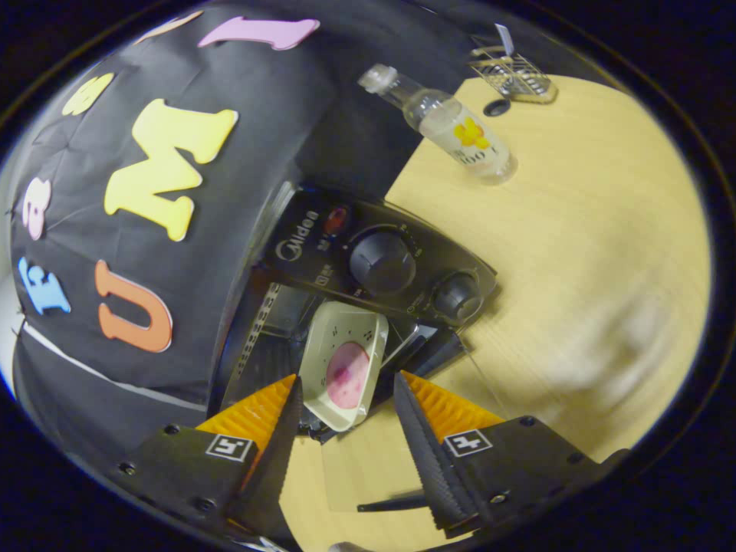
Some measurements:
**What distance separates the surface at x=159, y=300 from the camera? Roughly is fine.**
Depth: 0.47 m.

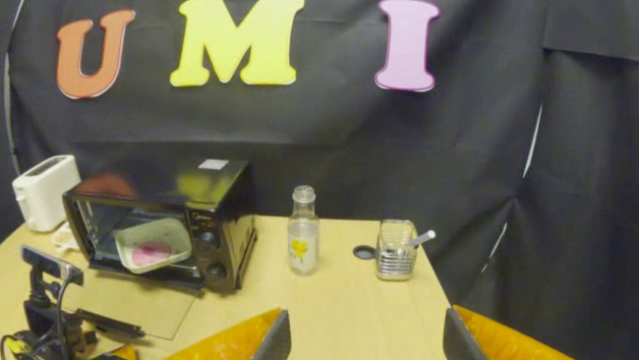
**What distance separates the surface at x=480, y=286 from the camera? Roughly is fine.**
Depth: 0.92 m.

